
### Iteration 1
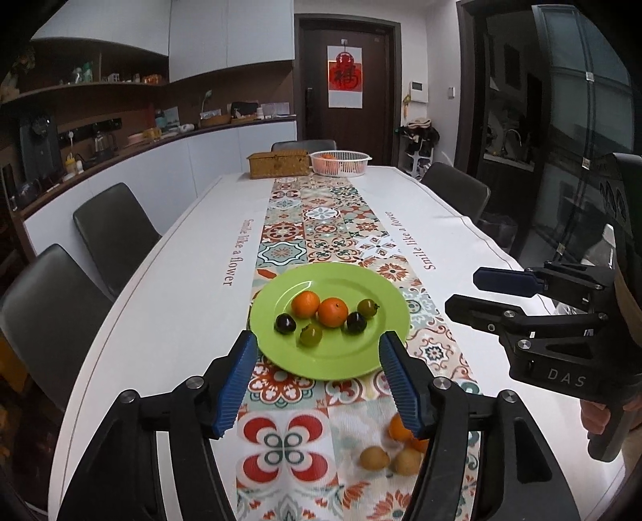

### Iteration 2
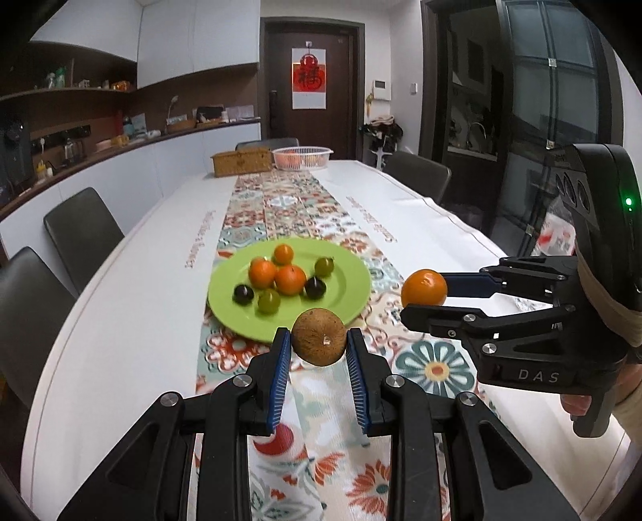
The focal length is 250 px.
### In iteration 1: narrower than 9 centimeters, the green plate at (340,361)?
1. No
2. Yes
1. No

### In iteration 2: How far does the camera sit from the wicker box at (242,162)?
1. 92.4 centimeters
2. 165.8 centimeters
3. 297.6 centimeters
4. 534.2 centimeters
1. 92.4 centimeters

